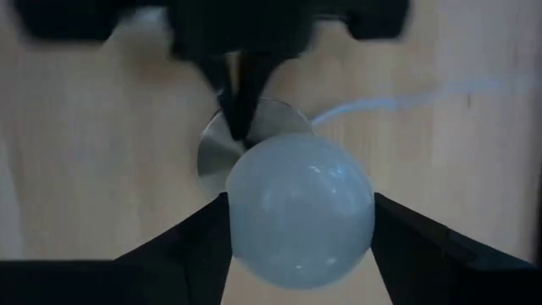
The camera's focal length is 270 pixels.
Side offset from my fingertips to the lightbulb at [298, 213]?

Left 0.1 inches

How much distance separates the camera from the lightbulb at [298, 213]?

3.5 inches

